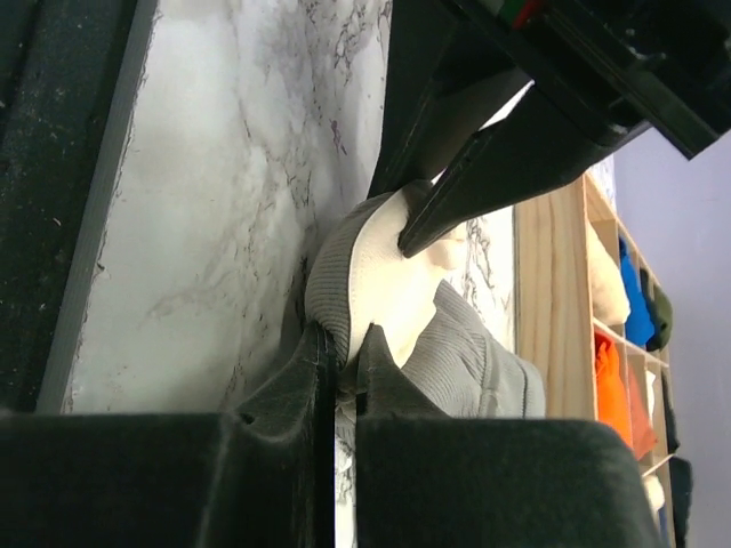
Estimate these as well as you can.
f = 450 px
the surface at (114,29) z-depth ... 4.6 in
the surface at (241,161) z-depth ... 5.6 in
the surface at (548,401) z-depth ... 11.3 in
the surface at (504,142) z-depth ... 4.2 in
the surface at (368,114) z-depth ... 7.8 in
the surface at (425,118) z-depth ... 4.9 in
